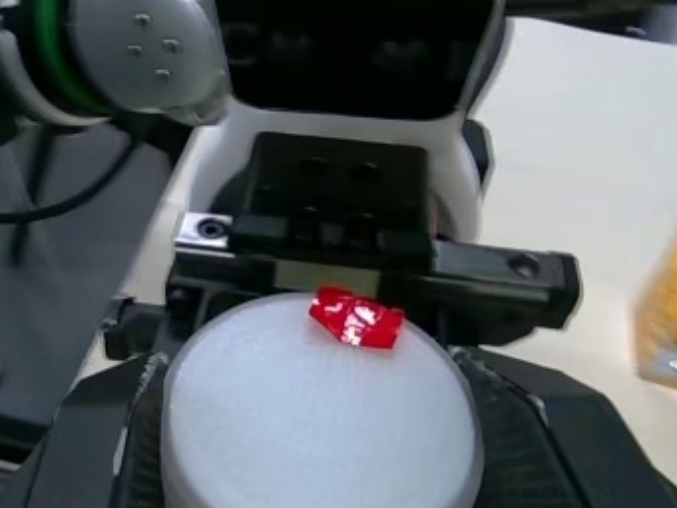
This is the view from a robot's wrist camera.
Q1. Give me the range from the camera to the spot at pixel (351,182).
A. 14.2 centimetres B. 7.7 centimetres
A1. A. 14.2 centimetres

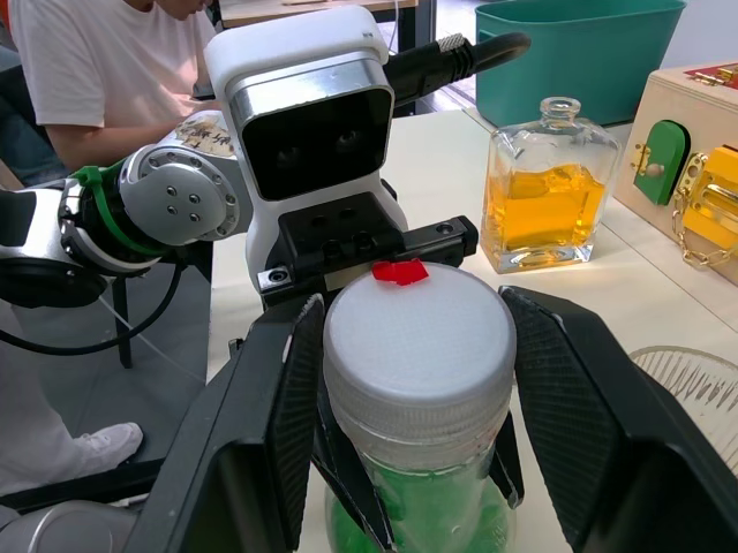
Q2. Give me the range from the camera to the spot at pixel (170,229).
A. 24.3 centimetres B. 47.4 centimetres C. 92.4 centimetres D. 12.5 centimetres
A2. A. 24.3 centimetres

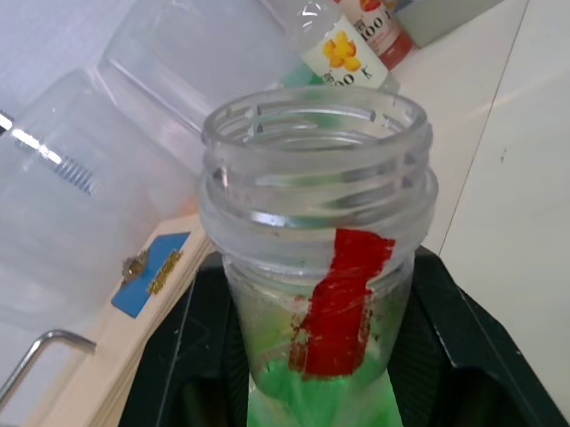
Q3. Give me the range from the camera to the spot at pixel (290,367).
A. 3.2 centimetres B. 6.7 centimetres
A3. B. 6.7 centimetres

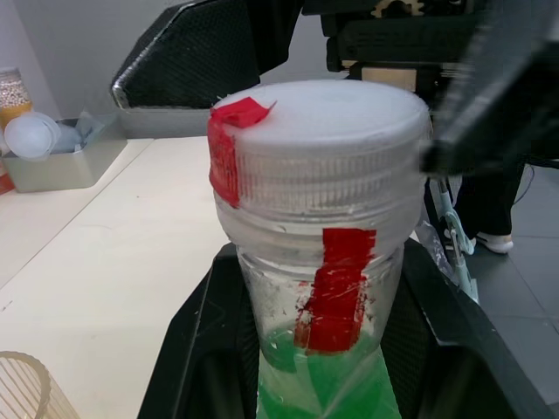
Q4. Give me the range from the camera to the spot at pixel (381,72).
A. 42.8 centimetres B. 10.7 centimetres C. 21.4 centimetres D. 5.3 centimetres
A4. B. 10.7 centimetres

